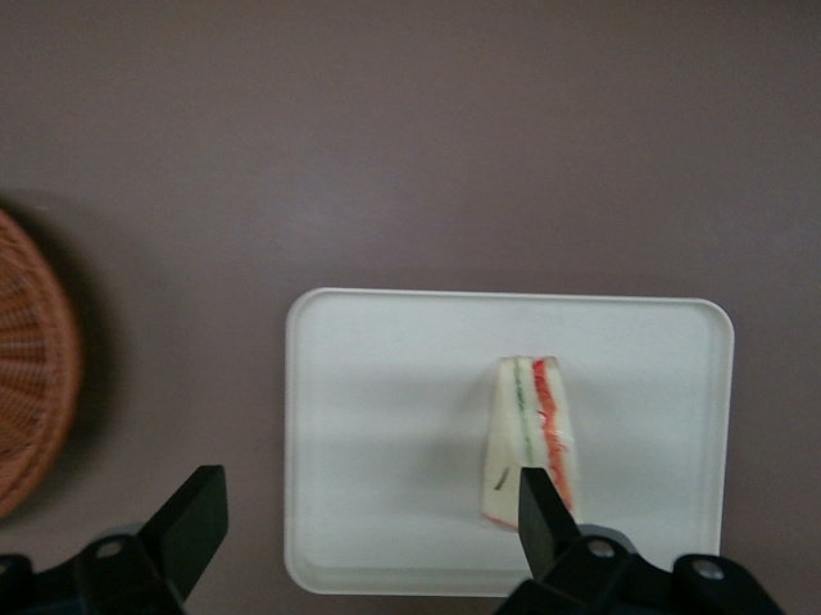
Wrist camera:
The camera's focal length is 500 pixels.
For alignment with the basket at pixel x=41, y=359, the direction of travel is left.
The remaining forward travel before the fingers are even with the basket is 24.2 cm.
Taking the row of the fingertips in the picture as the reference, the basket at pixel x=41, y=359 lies above it.
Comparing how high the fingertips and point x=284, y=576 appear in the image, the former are higher.
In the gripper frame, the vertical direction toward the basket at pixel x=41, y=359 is down.
